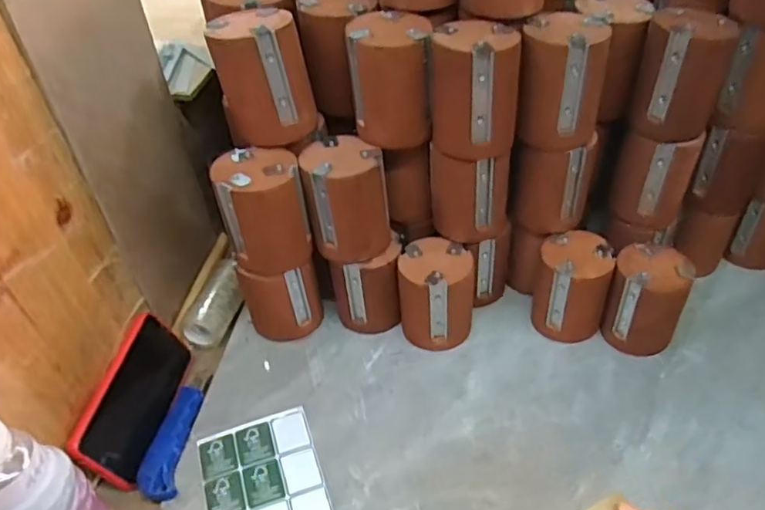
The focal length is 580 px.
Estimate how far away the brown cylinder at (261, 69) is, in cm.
54.5
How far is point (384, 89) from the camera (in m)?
0.515
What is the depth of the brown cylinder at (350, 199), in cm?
58.0
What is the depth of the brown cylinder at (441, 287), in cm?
63.1
